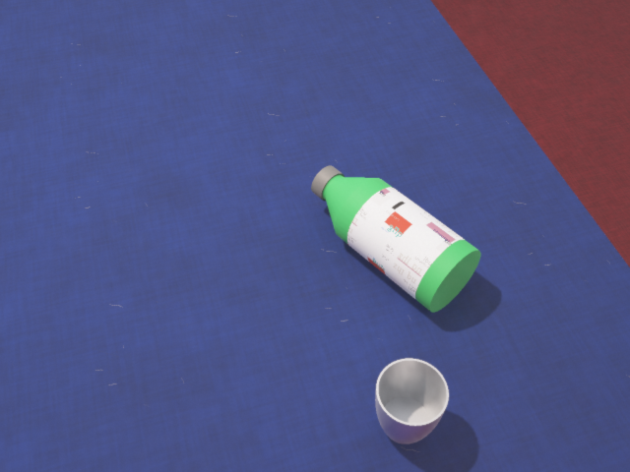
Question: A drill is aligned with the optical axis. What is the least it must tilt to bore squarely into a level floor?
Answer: 38 deg.

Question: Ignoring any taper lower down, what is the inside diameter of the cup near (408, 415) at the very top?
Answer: 0.046 metres.

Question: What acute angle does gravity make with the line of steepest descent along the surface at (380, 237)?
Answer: 40 deg.

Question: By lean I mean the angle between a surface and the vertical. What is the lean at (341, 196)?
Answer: 43 deg.

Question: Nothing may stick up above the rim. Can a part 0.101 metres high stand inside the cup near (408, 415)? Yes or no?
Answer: No.

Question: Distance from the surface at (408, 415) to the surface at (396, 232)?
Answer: 0.142 metres.

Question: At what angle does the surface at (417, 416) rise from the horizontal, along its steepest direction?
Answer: 0 deg.

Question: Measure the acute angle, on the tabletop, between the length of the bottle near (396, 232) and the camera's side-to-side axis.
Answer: 47 deg.

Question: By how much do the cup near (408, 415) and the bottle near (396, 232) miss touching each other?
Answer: 0.065 metres.

